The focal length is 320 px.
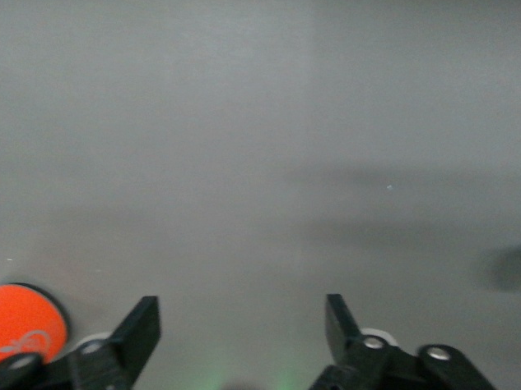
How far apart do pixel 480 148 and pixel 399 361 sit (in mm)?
467

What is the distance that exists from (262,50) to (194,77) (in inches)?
4.24

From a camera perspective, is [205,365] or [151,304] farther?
[205,365]

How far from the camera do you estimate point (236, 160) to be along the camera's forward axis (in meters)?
0.508

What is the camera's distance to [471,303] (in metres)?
0.534

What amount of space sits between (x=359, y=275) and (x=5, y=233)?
25.86 inches

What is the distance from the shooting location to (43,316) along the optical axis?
61.6 cm

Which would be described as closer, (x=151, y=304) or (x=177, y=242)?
(x=151, y=304)

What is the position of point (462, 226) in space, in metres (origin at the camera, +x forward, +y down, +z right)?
(0.497, 0.049, 0.319)

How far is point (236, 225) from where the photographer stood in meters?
0.542

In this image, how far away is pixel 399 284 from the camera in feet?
1.768

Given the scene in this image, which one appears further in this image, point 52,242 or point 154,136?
point 52,242

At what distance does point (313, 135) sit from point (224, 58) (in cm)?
17.2

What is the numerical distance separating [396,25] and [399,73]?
2.45 inches

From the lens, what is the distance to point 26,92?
0.515 m

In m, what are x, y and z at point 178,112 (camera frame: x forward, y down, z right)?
(0.496, -0.128, -0.128)

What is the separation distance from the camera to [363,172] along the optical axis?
0.490m

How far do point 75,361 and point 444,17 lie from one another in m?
0.525

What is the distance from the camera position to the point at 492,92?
43.7cm

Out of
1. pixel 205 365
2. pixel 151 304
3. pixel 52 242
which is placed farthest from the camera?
pixel 205 365

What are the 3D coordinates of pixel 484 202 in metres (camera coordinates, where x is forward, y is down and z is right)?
(0.483, 0.013, 0.344)

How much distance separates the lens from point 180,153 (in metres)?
0.515

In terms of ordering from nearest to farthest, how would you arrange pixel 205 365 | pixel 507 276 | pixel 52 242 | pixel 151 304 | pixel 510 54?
pixel 151 304
pixel 510 54
pixel 507 276
pixel 52 242
pixel 205 365
